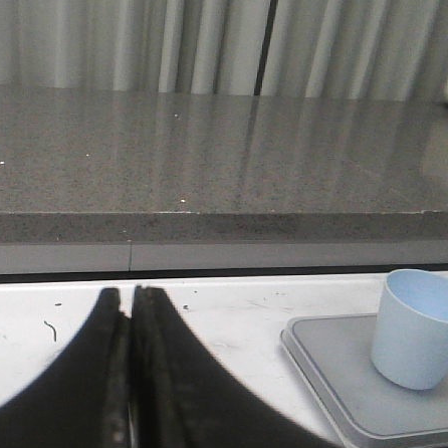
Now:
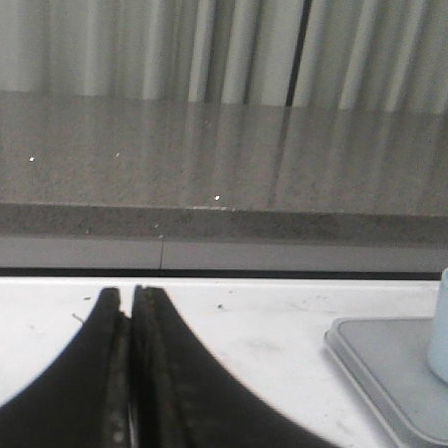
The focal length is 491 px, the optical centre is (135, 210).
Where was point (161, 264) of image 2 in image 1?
[129, 266]
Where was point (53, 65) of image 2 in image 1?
[23, 57]
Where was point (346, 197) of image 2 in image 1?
[304, 196]
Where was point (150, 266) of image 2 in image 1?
[119, 269]
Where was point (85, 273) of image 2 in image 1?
[54, 278]
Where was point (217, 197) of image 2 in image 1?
[183, 200]
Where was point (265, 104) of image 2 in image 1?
[234, 95]
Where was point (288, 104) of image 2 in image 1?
[256, 94]
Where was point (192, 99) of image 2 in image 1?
[162, 90]
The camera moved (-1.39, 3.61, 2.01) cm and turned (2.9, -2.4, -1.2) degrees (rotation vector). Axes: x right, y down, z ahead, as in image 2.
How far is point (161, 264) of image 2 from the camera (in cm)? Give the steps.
In image 1: (129, 266)
Lens distortion: small
With the camera's turn undone = (129, 266) rotated by (-2.9, 2.4, 1.2) degrees = (148, 291)
Disparity in y = 291 - 264 = 27 px
Pixels from centre = 291 - 210 = 81 px
Depth = (focal length * move down - pixels from centre * move ahead) / disparity = (491 * 3.61 - 81 * 2.01) / 27 = (1772.51 - 162.81) / 27 = 1609.7 / 27 = 59.6 cm
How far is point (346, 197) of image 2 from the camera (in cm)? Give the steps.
In image 1: (304, 196)
Lens distortion: small
With the camera's turn undone = (304, 196) rotated by (-2.9, 2.4, 1.2) degrees = (327, 225)
Disparity in y = 225 - 197 = 28 px
Pixels from centre = 225 - 210 = 15 px
Depth = (focal length * move down - pixels from centre * move ahead) / disparity = (491 * 3.61 - 15 * 2.01) / 28 = (1772.51 - 30.15) / 28 = 1742.36 / 28 = 62.2 cm
